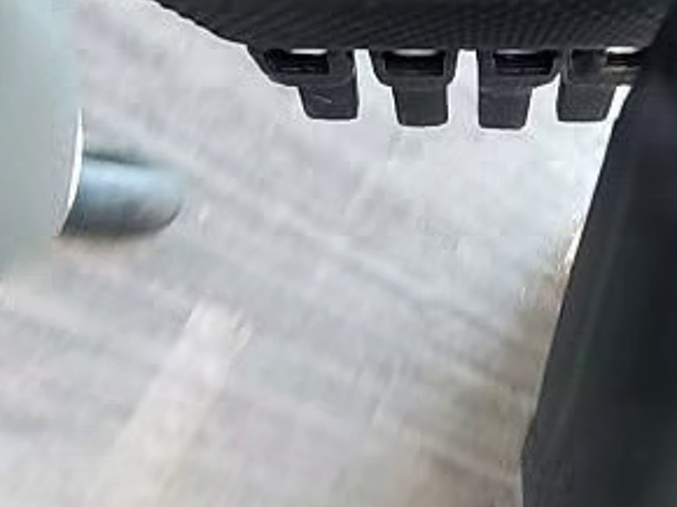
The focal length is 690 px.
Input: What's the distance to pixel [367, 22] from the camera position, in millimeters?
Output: 74
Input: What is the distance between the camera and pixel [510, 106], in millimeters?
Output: 132
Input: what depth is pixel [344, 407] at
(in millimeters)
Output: 732
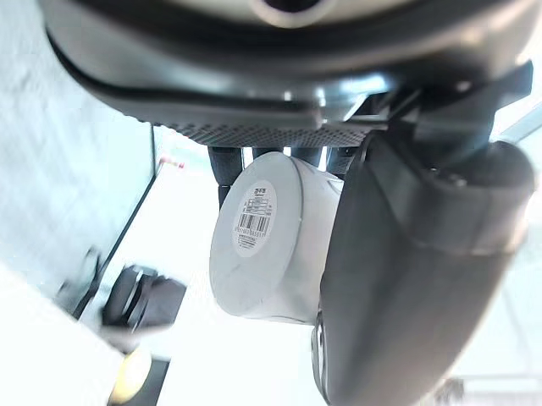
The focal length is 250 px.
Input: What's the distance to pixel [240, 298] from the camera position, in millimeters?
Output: 90
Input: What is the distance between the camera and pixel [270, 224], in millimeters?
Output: 88
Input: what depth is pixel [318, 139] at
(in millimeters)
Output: 80
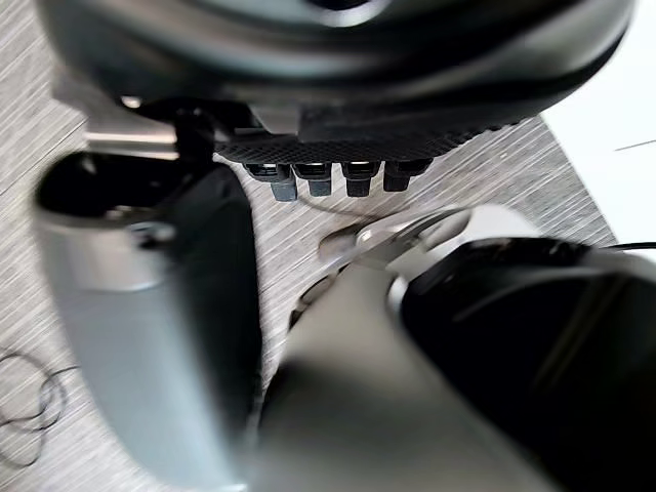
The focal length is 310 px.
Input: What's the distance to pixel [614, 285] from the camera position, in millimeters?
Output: 54
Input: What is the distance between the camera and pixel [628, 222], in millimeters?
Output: 486
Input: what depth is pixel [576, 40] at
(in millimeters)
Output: 44
